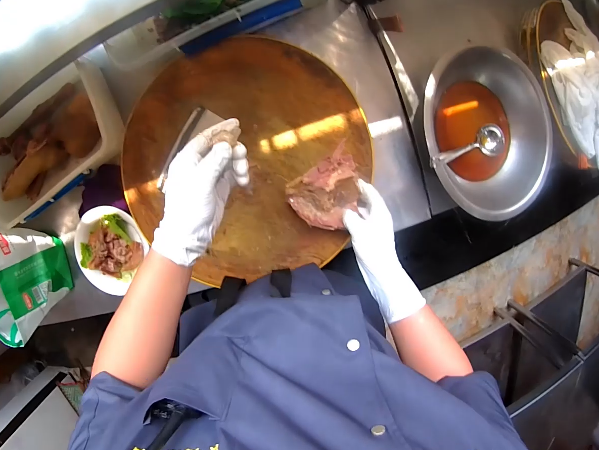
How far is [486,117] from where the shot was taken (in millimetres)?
629

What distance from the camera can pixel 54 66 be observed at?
0.321 meters

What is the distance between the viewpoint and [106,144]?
0.458m

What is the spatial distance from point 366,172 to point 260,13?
0.338 m

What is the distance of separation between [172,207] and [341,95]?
1.171 feet

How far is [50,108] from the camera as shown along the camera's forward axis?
49.1 cm

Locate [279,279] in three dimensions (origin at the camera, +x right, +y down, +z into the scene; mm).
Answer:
(-29, 81, 466)

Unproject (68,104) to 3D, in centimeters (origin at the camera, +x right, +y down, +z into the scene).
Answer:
(-50.4, -26.7, 51.3)

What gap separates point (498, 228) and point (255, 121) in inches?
61.99

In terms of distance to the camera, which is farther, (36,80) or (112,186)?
(112,186)

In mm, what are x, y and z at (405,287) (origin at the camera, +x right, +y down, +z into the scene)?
(159, 92, 439)

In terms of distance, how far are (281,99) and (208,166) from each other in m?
0.257

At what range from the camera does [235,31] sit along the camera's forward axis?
461mm

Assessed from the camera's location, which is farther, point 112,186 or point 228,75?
point 112,186

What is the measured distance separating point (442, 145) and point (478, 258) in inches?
48.41

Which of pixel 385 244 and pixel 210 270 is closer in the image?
pixel 385 244

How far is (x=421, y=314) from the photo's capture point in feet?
1.357

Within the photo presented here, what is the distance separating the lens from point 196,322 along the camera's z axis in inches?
21.34

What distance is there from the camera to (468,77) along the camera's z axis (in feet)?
1.803

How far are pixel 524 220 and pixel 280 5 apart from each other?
5.652 ft

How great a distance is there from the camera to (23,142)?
503mm
